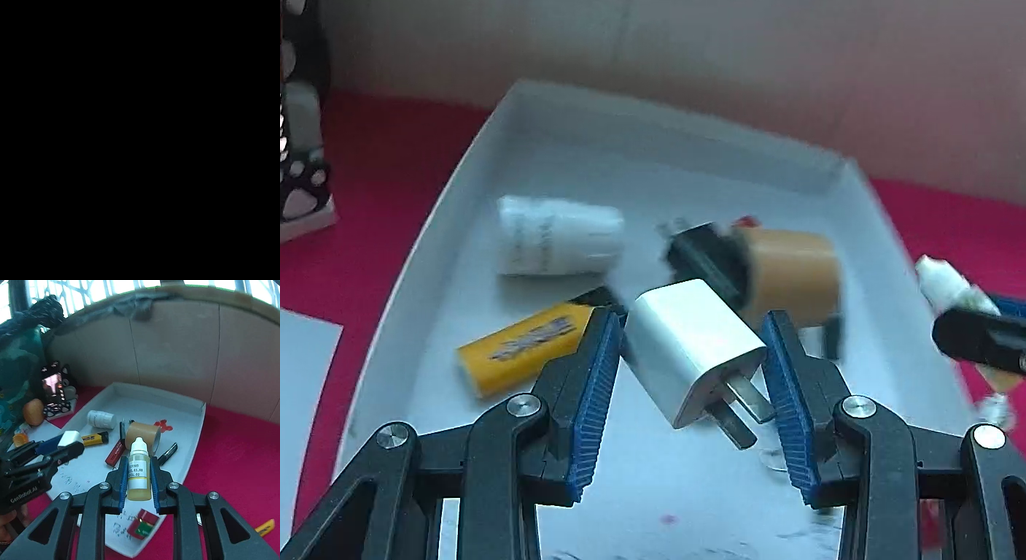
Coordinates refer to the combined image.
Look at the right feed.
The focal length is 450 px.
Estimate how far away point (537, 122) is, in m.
0.286
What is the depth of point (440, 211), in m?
0.175
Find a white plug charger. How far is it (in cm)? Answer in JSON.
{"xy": [698, 350], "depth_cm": 10.0}
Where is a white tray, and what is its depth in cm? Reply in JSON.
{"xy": [417, 279], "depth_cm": 15.6}
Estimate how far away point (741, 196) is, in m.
0.317
